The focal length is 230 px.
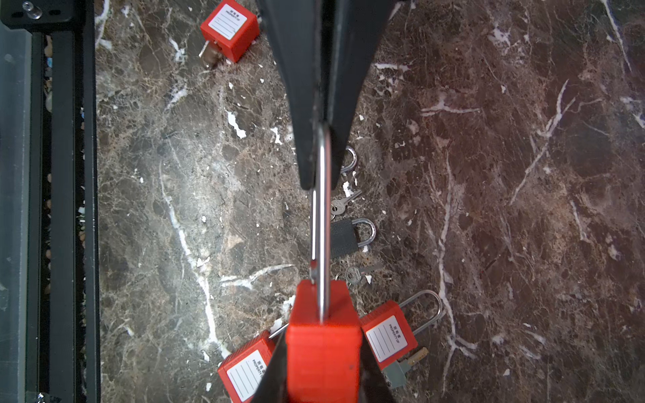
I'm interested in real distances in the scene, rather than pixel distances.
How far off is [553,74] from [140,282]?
506 millimetres

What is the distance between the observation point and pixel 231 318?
0.712ft

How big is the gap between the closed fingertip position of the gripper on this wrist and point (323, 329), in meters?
0.037

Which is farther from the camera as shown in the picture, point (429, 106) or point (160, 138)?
point (429, 106)

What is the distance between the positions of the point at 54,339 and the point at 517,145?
50.1 cm

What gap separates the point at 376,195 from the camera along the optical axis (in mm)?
242

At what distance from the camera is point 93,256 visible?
0.215 m

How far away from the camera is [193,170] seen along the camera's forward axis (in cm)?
23.1

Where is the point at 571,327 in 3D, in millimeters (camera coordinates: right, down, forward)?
(265, 118, 239)

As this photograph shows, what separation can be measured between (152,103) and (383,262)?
284 mm

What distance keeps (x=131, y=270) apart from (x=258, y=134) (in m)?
0.174

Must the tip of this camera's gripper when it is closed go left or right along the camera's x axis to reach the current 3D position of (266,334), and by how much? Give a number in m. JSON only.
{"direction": "left", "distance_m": 0.048}

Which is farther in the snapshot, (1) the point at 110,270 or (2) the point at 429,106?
(2) the point at 429,106

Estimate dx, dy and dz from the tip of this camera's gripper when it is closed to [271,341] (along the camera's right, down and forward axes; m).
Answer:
(-0.044, 0.067, 0.118)

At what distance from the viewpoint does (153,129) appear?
0.233 meters

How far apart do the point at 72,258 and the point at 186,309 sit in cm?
11.6

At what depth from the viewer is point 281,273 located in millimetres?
225

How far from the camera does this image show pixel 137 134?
0.759 feet

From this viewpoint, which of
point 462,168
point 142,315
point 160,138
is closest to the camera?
point 142,315

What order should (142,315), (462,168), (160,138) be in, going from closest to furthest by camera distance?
1. (142,315)
2. (160,138)
3. (462,168)

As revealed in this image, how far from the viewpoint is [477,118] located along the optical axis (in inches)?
10.29

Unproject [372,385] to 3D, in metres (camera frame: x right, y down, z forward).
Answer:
(0.015, 0.046, 0.063)

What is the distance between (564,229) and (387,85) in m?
0.248

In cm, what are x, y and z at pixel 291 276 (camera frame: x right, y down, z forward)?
(-2.8, 6.4, 22.5)

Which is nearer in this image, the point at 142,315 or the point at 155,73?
the point at 142,315

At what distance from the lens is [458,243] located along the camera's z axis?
0.242 m

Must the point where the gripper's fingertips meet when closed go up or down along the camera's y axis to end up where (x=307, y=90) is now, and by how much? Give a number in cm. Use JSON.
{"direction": "up", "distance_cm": 8.1}
